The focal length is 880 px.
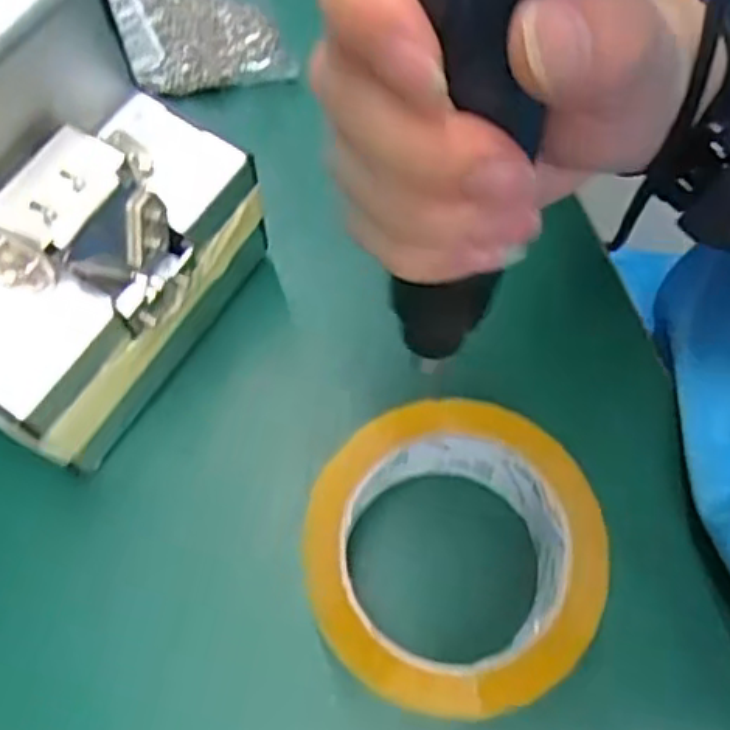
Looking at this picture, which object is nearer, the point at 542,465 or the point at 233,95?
the point at 542,465

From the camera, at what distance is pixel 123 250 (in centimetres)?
30.2

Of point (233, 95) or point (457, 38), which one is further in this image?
point (233, 95)

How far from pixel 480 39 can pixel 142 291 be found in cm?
17.3

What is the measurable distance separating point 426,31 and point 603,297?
252 millimetres

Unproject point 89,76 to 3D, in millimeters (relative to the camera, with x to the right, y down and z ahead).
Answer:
(-103, -108, 323)

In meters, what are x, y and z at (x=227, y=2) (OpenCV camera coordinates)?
(-0.070, -0.183, 0.434)

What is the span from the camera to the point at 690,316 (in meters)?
0.383

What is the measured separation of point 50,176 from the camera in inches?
11.43

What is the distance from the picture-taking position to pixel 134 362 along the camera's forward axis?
322 mm

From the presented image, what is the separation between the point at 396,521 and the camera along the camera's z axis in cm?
35.9

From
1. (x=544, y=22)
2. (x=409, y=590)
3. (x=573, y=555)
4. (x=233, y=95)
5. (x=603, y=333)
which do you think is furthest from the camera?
(x=233, y=95)

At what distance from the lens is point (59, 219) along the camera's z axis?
0.286m

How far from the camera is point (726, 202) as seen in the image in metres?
0.285

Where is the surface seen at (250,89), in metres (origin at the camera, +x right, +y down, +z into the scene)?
(-0.057, -0.137, 0.429)

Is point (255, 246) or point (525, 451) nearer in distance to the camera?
point (525, 451)

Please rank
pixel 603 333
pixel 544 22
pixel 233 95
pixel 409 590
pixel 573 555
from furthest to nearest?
pixel 233 95, pixel 603 333, pixel 409 590, pixel 573 555, pixel 544 22

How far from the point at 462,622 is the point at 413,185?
207 millimetres

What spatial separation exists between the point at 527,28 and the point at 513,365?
0.805 feet

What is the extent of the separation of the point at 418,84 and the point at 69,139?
170mm

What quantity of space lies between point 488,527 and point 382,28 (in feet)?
0.770

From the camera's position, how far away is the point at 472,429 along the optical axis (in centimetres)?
32.2

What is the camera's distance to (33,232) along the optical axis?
0.286 meters
